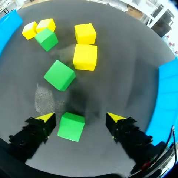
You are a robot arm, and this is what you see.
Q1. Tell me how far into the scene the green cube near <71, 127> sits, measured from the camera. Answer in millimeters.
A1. Estimated at 88 mm.

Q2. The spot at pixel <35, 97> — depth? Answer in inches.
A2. About 4.3 in from the camera.

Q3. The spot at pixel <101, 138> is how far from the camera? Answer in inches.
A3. It's roughly 4.5 in from the lens.

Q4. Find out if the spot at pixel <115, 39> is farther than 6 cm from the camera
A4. Yep

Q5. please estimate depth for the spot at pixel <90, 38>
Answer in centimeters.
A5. I'd say 10.8 cm.

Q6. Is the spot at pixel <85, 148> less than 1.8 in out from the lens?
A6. Nope

